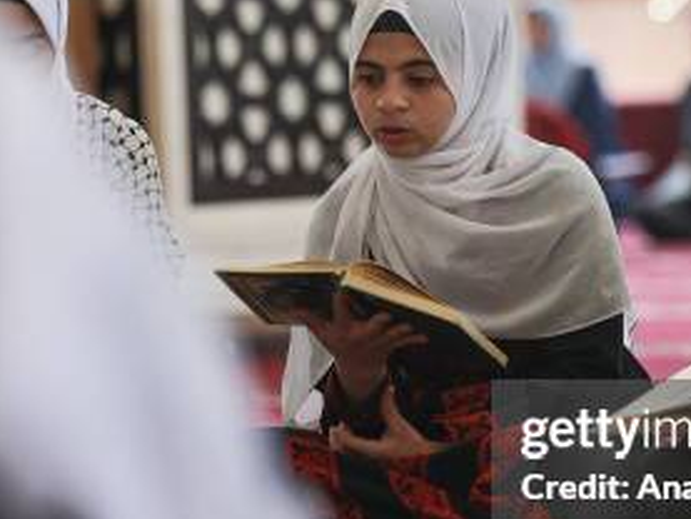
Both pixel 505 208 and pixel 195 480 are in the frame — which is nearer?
pixel 195 480

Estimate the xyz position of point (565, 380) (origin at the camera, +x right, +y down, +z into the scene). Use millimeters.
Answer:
(257, 142, 5340)

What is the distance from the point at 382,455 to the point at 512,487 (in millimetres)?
155

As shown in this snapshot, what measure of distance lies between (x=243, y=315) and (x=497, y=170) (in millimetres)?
4459

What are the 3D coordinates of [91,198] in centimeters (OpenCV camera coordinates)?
(-10, -2, 171)

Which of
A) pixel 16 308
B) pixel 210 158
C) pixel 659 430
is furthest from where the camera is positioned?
pixel 210 158

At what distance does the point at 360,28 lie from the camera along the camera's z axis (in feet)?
18.3

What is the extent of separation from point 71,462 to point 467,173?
4.03m

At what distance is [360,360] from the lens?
5.14 metres

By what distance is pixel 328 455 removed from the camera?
5.35 meters

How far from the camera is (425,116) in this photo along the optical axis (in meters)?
5.53

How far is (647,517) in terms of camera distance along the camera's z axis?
5.39 metres

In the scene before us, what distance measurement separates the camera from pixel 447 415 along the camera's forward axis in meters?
5.26

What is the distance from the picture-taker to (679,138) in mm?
19285

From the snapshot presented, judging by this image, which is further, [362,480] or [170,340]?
[362,480]

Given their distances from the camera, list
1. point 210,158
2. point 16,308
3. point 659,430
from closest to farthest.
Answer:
point 16,308 < point 659,430 < point 210,158

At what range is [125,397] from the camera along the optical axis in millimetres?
1718

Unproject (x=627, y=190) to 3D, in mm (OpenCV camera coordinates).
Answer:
(1070, -260, 17305)

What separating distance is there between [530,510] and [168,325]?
3504 mm

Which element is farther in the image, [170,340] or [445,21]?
[445,21]

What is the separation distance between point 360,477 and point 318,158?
452cm

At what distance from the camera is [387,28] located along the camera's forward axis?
5.54 m
